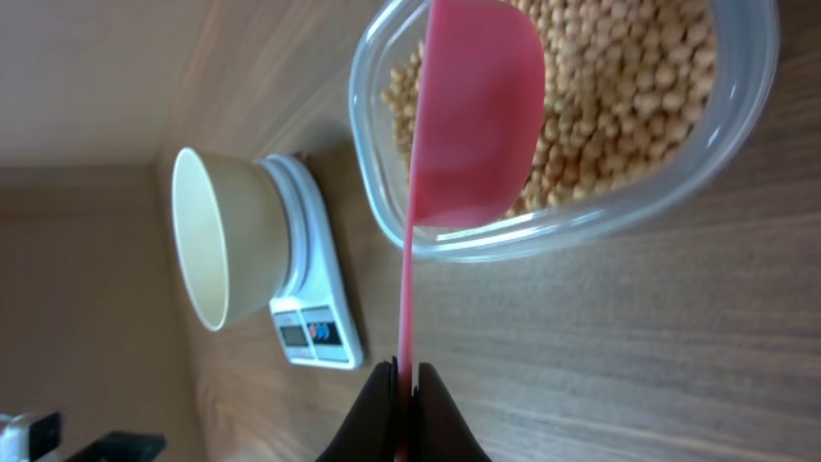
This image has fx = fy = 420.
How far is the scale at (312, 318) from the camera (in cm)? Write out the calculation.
Physical size ≈ 21.3 cm
Edge pixels: (270, 156), (325, 366)
Apparent size = √((325 − 270)² + (366 − 156)²) = 217 px
Depth = focal length × physical size / apparent size = 420 × 21.3 / 217 = 41.2 cm
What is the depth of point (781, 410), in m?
0.155
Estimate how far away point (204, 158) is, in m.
0.340
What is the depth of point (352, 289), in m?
0.382
